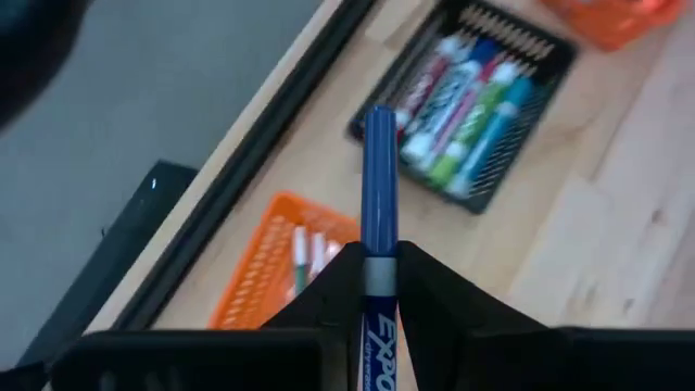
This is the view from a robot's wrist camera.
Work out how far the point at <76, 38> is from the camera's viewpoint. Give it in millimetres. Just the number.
1351
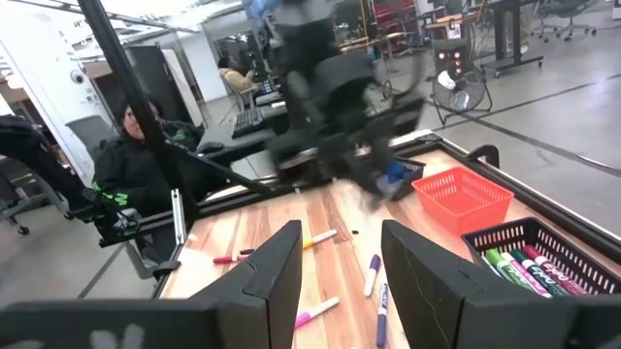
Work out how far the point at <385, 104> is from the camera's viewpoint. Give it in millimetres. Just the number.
331
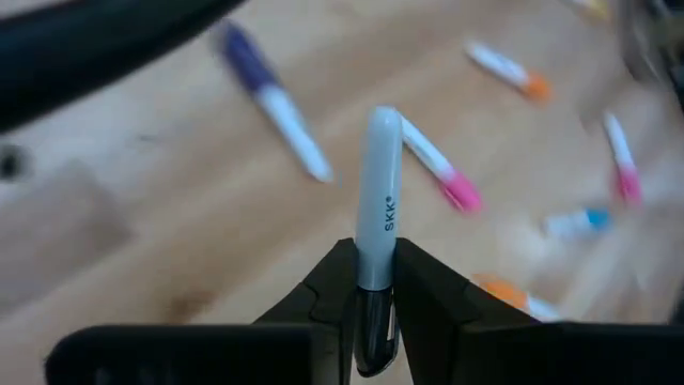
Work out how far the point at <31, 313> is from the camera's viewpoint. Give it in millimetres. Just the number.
129
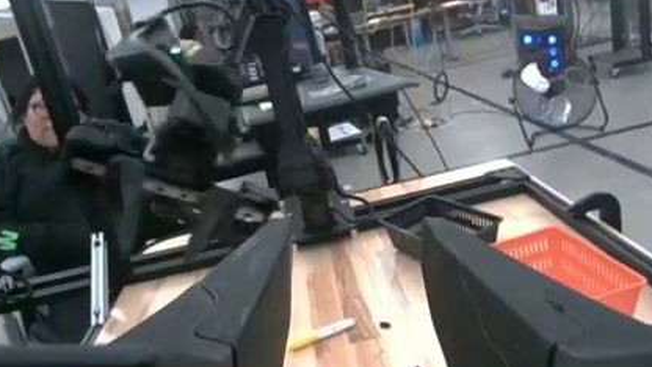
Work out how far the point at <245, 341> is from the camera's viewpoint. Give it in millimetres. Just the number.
65
